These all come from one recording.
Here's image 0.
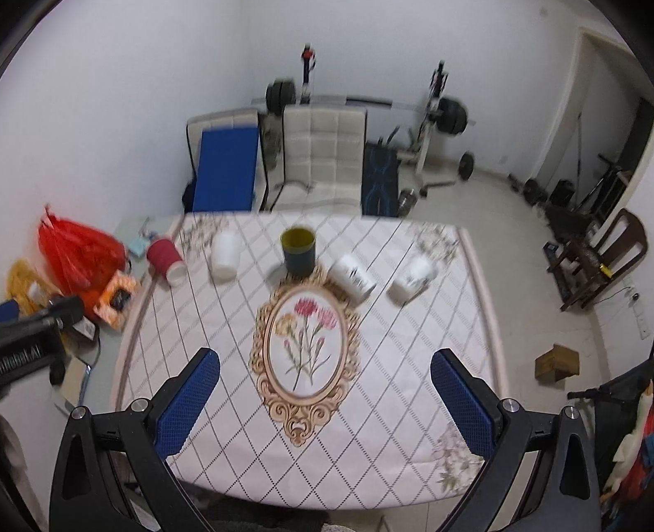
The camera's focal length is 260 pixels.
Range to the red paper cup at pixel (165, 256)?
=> 0.55 m.
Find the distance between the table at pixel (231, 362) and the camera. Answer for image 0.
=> 0.47 m.
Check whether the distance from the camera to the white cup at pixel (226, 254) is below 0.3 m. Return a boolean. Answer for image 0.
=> False
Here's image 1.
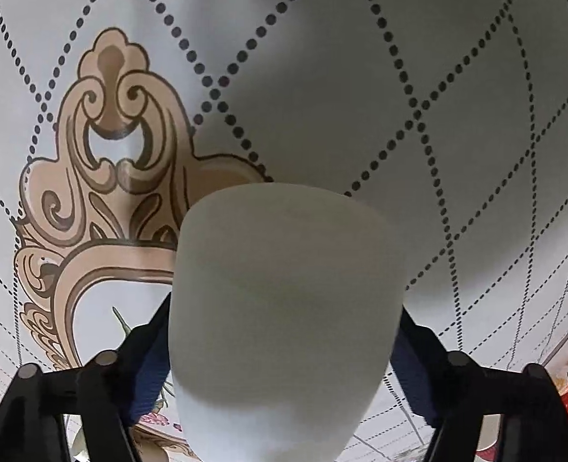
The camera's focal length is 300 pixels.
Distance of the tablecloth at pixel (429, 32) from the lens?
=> 0.08 m.
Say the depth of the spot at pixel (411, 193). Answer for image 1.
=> 0.12 m.
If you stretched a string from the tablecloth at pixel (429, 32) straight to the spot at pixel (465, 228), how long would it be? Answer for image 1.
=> 0.09 m.
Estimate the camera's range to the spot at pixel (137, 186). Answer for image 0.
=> 0.81 m.
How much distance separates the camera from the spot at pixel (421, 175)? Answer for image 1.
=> 0.11 m.
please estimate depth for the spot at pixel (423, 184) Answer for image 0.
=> 2.05 m.
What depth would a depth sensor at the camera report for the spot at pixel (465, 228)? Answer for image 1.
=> 0.13 m.
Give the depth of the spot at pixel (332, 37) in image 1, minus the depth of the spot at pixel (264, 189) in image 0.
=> -1.21 m.
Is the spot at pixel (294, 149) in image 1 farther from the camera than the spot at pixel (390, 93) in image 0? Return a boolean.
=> False
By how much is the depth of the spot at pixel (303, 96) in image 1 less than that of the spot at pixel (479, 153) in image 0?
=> 2.04 m.
